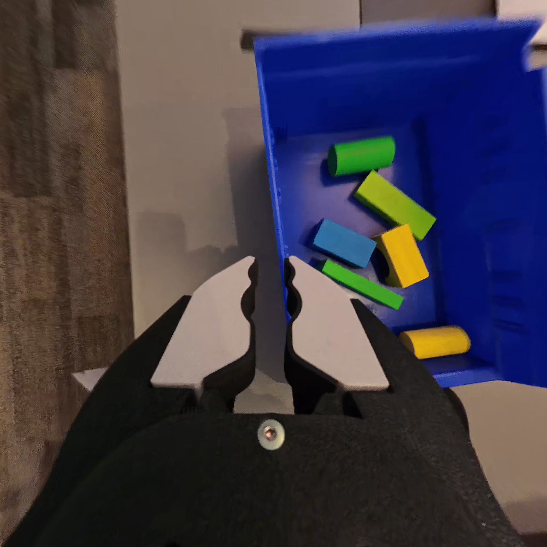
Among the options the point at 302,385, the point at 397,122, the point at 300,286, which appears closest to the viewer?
the point at 302,385

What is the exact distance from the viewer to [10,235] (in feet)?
3.096

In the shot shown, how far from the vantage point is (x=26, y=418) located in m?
0.953

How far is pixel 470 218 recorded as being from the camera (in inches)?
9.16

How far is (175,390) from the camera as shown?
6.1 cm

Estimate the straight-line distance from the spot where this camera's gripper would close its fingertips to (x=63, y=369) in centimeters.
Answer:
126.2

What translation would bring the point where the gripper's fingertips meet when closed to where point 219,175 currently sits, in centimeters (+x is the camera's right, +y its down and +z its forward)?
(-6.0, -10.2, 11.4)

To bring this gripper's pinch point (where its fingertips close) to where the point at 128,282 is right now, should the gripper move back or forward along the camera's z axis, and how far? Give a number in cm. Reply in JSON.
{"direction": "forward", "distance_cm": 82.2}

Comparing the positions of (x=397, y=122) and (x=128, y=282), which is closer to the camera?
(x=397, y=122)

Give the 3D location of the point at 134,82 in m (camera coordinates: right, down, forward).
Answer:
(-0.152, -0.209, 0.251)

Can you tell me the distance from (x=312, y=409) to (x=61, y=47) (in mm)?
1575

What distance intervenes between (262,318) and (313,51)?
9.34 inches

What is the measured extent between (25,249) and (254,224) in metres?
1.215

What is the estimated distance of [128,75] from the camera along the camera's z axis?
25.1 centimetres

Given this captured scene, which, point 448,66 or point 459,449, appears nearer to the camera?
point 459,449

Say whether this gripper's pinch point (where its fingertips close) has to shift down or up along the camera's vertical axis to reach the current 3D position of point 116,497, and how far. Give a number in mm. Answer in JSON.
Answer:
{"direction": "down", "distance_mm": 47}

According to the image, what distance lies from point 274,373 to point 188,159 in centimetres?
26.2

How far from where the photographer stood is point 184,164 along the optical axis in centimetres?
25.6

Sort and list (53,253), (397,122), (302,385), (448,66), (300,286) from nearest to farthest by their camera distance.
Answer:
(302,385) → (300,286) → (448,66) → (397,122) → (53,253)

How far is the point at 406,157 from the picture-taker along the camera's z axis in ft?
0.878

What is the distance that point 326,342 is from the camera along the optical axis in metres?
0.076

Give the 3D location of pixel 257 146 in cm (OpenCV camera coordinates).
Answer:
(-1.9, -14.4, 26.0)

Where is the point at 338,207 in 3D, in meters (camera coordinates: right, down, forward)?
(0.074, -0.076, 0.264)

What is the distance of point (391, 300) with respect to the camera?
239 mm

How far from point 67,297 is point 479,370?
128.6 cm

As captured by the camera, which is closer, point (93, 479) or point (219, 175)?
point (93, 479)

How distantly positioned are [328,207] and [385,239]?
72 mm
